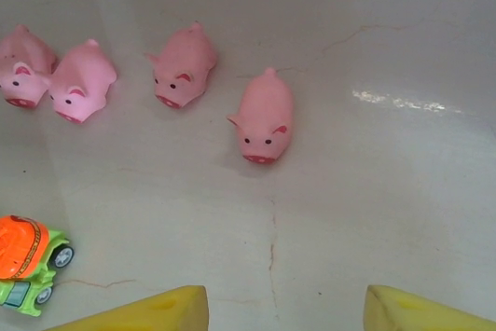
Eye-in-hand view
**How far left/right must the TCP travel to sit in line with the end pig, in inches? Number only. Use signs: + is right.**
-0.4

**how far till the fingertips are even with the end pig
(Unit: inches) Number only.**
4.4

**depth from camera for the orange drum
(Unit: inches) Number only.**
7.0

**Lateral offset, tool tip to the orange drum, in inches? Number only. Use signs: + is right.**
-5.1

